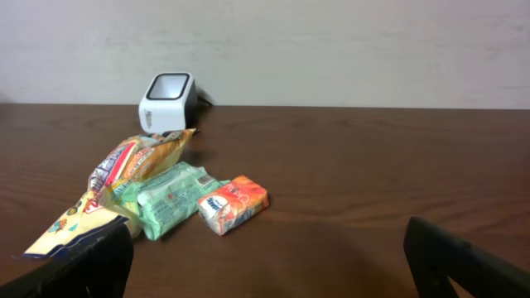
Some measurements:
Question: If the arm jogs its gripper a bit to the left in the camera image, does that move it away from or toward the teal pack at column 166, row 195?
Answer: toward

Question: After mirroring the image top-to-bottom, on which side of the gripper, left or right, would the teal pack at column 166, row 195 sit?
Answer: left

